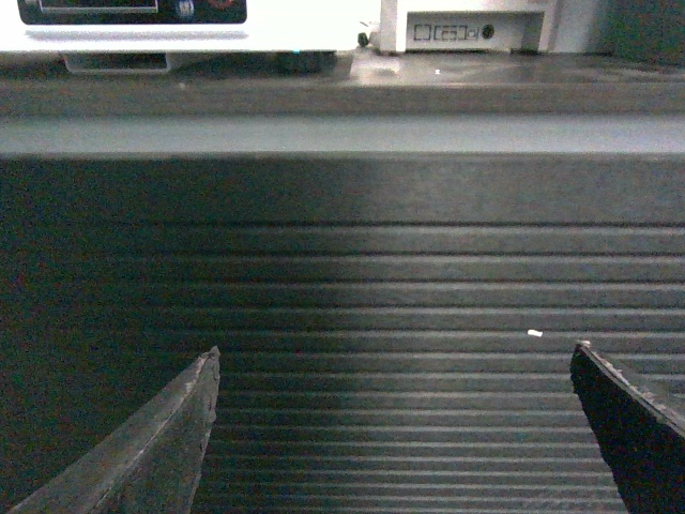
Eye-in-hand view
forward reach from the jaw tips to the black display strip seen at (183, 30) (cm) = 22
horizontal and vertical fingertip correction for the black display strip seen at (183, 30) (cm; count left and down as positive) = (11, -6)
